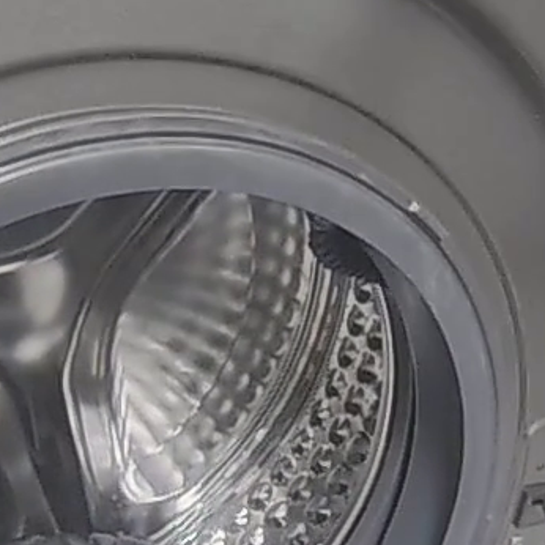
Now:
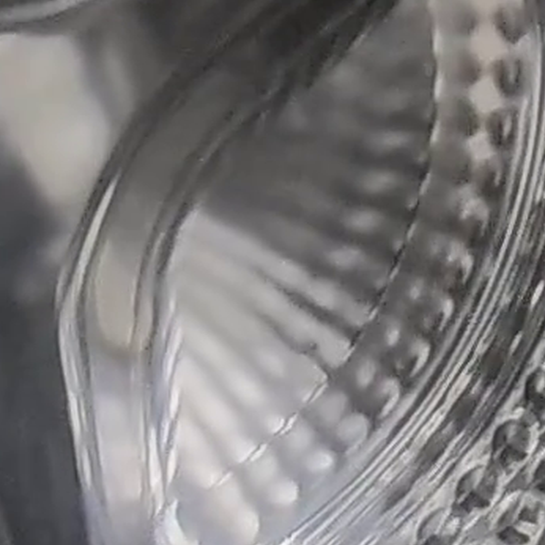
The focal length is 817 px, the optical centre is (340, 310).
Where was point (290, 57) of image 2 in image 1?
[160, 230]
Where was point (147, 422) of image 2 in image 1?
[110, 426]
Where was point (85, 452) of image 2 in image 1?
[79, 442]
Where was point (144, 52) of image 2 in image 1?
[85, 246]
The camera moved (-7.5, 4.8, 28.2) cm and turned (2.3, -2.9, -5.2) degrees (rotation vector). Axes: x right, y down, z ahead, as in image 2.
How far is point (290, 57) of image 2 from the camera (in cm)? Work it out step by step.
In image 1: (160, 230)
Lens distortion: too large to triangulate
Estimated depth ≈ 28.7 cm
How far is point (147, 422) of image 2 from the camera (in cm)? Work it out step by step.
In image 1: (110, 426)
Lens distortion: too large to triangulate
Estimated depth ≈ 30.8 cm
